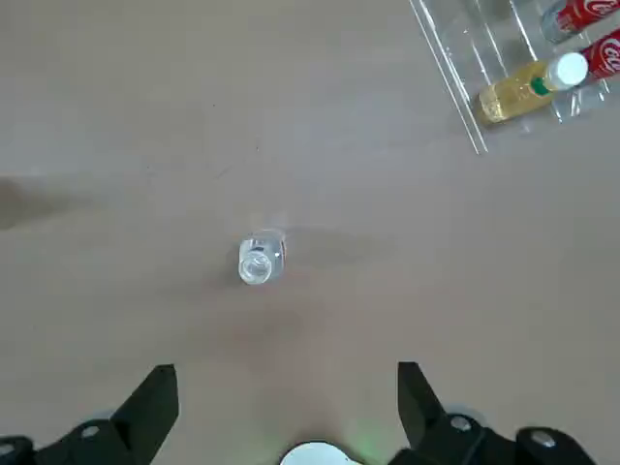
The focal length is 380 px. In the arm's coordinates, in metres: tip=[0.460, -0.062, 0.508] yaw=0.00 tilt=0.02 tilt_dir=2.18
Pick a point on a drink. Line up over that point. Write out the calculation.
Drink: pixel (260, 260)
Where the gripper would land: (310, 236)
Offset right in the image ~ -0.064 m
Offset up in the image ~ -0.013 m
Image right, in the arm's axes = (cos(yaw), sin(yaw)) = (cos(0.00), sin(0.00)) = (1.000, 0.000)
Image up, in the arm's axes = (-sin(yaw), cos(yaw)) = (0.000, 1.000)
Move = offset right * image right + offset up * image up = -0.064 * (1.000, 0.000) + (-0.013) * (0.000, 1.000) = (-0.064, -0.013) m
New position = tip + move = (0.460, -0.062) + (-0.064, -0.013) = (0.396, -0.075) m
Length of the move = sqrt((-0.064)**2 + (-0.013)**2) = 0.065 m
Lined up before the move (within 0.02 m)? 0.065 >= 0.02, so no
